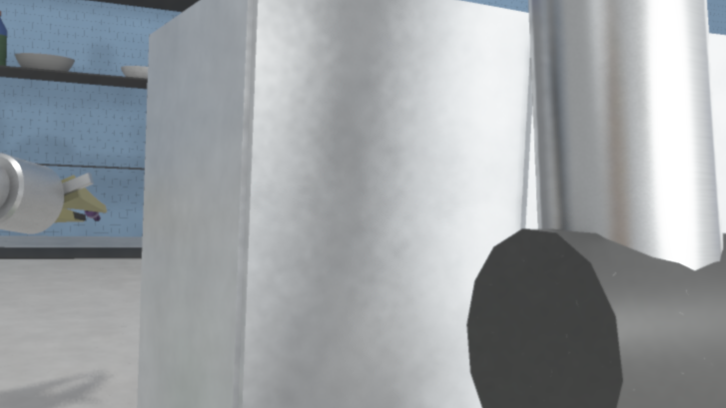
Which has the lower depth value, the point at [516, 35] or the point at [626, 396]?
the point at [626, 396]

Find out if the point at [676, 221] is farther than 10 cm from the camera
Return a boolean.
true

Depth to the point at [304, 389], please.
43.7 cm

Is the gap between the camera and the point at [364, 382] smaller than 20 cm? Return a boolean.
false

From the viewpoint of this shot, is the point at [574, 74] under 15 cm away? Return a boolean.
false

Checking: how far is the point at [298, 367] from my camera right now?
43.4 cm

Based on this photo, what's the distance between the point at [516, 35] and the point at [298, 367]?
26.6 cm

